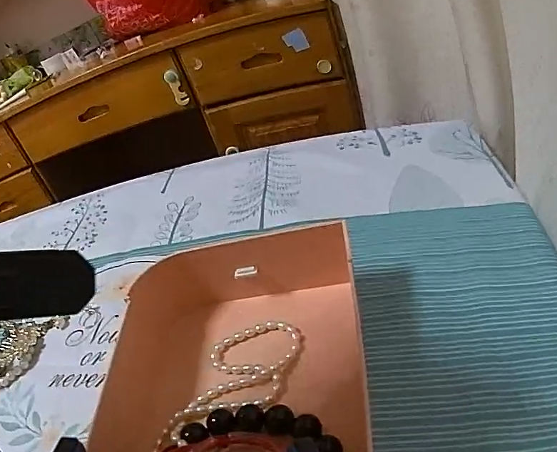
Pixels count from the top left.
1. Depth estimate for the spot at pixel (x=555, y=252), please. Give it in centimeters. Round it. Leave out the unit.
26
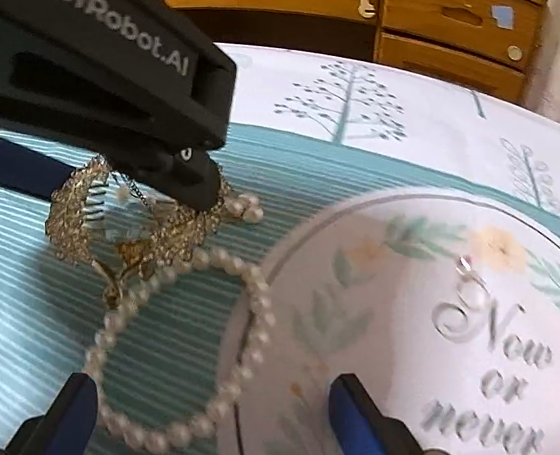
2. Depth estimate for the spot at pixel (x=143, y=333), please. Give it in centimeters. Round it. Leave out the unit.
14
